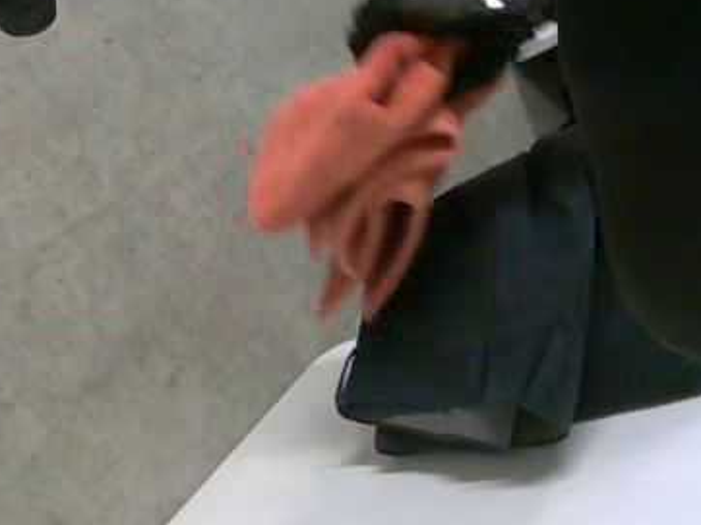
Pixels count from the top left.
Pixel <45, 376> is at a depth of 68.5 centimetres.
The camera is separated from pixel <165, 326> by 81.0 centimetres.
Along the optical axis, pixel <270, 78> is offset behind pixel <163, 510> by 31.0 centimetres.
Taking depth into account, pixel <163, 510> and pixel <165, 326> are 19.1 centimetres apart.
The real-world distance between pixel <84, 277> and pixel <45, 376> is approximately 11.1 centimetres.
The distance between the camera and pixel <148, 450> comes out to 75.4 centimetres.
